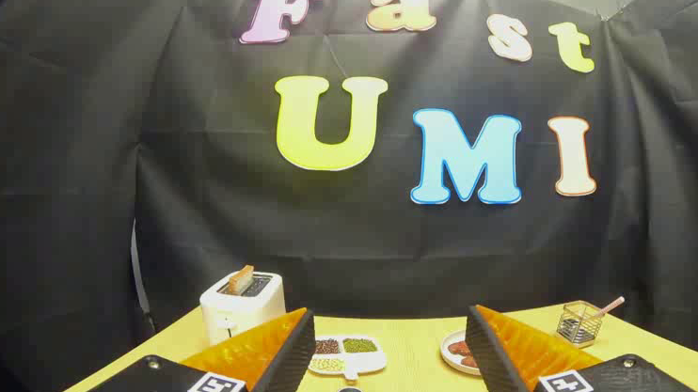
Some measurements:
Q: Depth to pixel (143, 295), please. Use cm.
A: 80.6 cm
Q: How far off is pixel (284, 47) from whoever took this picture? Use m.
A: 0.808 m
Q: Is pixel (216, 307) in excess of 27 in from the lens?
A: no
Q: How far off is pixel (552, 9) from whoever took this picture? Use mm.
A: 794 mm
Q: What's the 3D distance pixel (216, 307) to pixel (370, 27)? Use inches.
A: 35.8 in
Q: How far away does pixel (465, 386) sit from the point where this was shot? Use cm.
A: 39.1 cm
